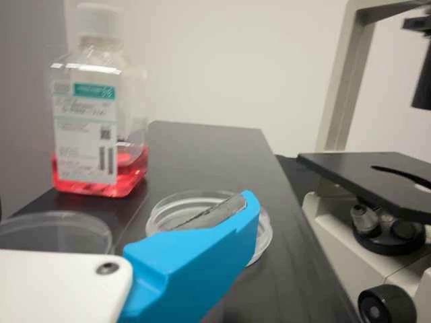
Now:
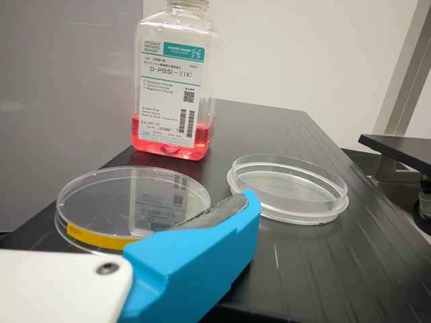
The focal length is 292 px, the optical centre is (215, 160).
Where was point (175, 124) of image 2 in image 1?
[94, 162]
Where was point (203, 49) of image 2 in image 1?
[113, 87]
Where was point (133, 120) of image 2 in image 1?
[52, 161]
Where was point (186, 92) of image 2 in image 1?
[102, 130]
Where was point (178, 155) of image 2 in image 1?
[104, 192]
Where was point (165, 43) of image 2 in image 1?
[75, 84]
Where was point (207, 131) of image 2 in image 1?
[130, 166]
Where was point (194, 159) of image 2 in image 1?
[120, 196]
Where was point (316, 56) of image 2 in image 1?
[275, 71]
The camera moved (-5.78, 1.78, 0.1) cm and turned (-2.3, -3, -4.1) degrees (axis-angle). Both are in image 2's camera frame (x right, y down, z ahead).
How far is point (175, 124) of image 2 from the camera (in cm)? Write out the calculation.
Same point in image 1: (94, 162)
Lens distortion: small
With the camera's turn undone = (94, 162) rotated by (2.3, 3, 4.1) degrees = (112, 142)
Parallax in x = 112 − 175 = -63 px
Pixels from centre = 112 − 215 = -103 px
Depth = (focal length × move right − pixels from centre × move ahead) ÷ parallax = (292 × (-5.78) − (-103) × 0.1) ÷ (-63) = (-1687.76 − (-10.3)) ÷ (-63) = -1677.46 ÷ (-63) = 26.6 cm
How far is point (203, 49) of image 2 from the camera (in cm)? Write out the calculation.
Same point in image 1: (113, 87)
Lens distortion: small
With the camera's turn undone = (113, 87) rotated by (2.3, 3, 4.1) degrees = (135, 69)
Parallax in x = 135 − 203 = -68 px
Pixels from centre = 135 − 215 = -80 px
Depth = (focal length × move right − pixels from centre × move ahead) ÷ parallax = (292 × (-5.78) − (-80) × 0.1) ÷ (-68) = (-1687.76 − (-8)) ÷ (-68) = -1679.76 ÷ (-68) = 24.7 cm
